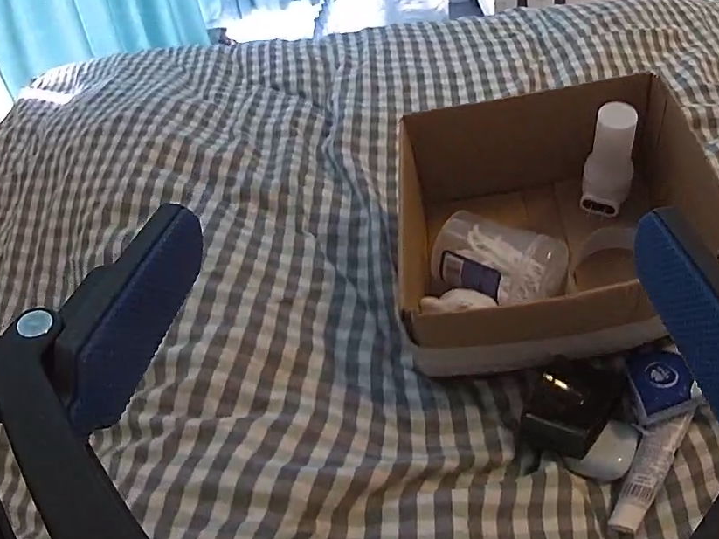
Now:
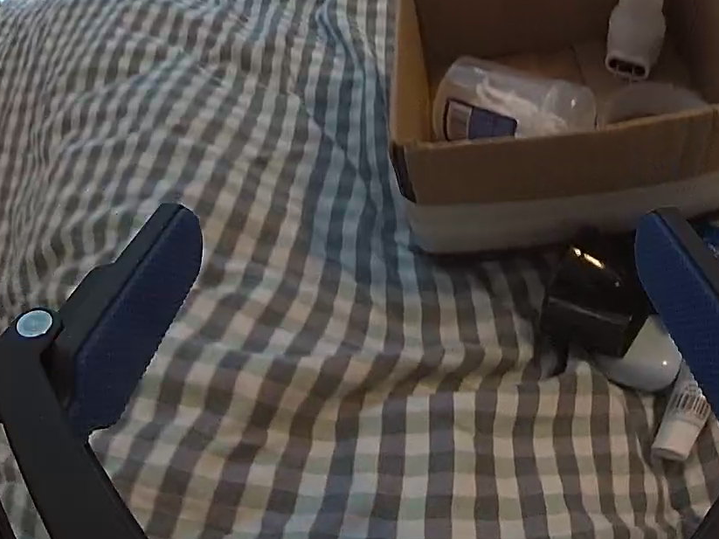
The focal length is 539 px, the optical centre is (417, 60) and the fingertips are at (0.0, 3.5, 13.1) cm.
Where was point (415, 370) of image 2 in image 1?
[422, 473]
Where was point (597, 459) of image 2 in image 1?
[561, 534]
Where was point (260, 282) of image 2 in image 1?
[298, 409]
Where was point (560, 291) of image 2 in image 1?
[535, 408]
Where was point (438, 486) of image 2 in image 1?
out of view
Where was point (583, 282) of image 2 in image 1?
[553, 402]
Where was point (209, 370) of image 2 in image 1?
[270, 482]
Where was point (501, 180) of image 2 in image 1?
[488, 332]
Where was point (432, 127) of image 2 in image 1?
[431, 273]
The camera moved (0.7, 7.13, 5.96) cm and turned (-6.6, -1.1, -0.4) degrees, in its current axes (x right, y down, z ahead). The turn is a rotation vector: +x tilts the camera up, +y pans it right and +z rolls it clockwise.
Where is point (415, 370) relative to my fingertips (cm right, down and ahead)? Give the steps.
Same point in image 1: (422, 473)
Lens distortion: too large to triangulate
Estimated depth ≈ 20.2 cm
Right of the camera ≈ -0.1 cm
Down from the camera ≈ 13.2 cm
Offset = (right, down, depth) − fingertips = (-0.1, 13.2, 20.2) − (0.0, 3.5, 13.1) = (-0.1, 9.7, 7.1) cm
Between the fingers? no
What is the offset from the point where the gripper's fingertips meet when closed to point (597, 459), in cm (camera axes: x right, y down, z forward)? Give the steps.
Same point in image 1: (561, 534)
Lens distortion: too large to triangulate
Estimated depth ≈ 17.0 cm
Right of the camera ≈ 7.5 cm
Down from the camera ≈ 16.8 cm
Offset = (right, down, depth) − fingertips = (7.5, 16.8, 17.0) − (0.0, 3.5, 13.1) = (7.5, 13.3, 3.9) cm
Between the fingers? no
